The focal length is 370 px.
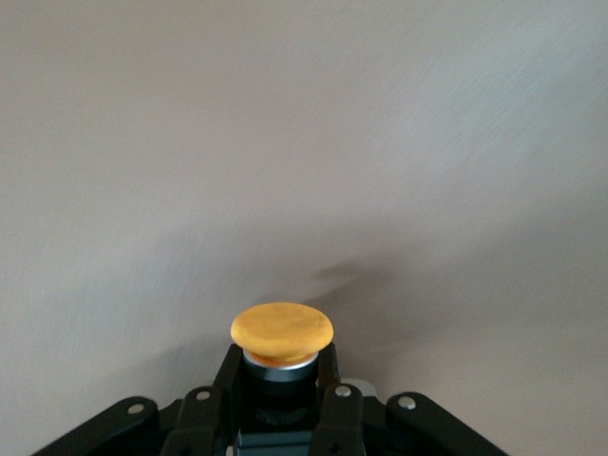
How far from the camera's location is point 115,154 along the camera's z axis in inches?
7.93

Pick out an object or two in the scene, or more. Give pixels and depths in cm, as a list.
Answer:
- orange-yellow cap [282, 332]: 13.1 cm

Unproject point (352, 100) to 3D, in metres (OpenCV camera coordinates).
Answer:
(0.023, -0.063, 0.180)

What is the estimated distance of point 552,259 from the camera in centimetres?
17.2

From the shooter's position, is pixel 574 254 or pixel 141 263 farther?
pixel 141 263

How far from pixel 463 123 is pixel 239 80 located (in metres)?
0.112

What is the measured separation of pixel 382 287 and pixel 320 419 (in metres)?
0.096

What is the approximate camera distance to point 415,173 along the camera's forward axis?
0.585ft

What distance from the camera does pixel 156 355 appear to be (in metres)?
0.208

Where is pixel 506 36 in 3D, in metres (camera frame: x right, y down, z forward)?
(0.092, -0.089, 0.167)

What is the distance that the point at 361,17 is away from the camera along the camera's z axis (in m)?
0.176

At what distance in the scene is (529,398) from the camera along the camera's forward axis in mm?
179

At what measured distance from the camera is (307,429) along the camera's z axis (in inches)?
4.97

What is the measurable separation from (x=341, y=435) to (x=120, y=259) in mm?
167

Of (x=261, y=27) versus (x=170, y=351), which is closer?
(x=261, y=27)

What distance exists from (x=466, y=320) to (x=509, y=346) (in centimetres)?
2.4

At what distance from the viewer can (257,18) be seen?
0.602 feet

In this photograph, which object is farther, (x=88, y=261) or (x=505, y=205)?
(x=88, y=261)
